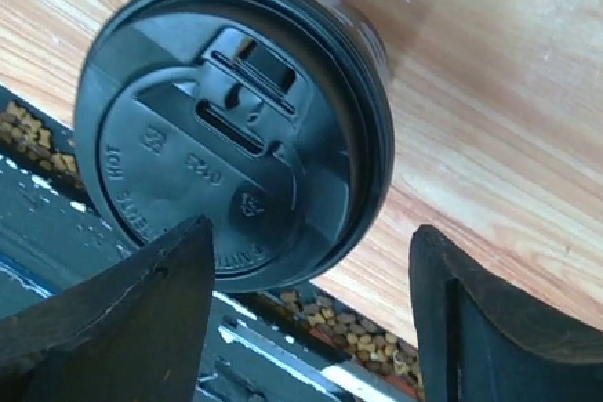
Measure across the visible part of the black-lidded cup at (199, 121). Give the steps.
Real span ≈ 8.4 cm
Edge pixels: (79, 88), (391, 175)
Apparent span = √((391 - 79)² + (175 - 88)²) = 324 px
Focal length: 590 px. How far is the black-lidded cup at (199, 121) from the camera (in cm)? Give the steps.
Depth = focal length · real span / apparent span = 590 · 8.4 / 324 = 15.3 cm
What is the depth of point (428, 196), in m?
0.259
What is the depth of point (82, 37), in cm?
26.9
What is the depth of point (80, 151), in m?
0.162
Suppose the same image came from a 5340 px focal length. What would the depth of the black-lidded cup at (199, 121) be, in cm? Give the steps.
Depth = focal length · real span / apparent span = 5340 · 8.4 / 324 = 138.4 cm
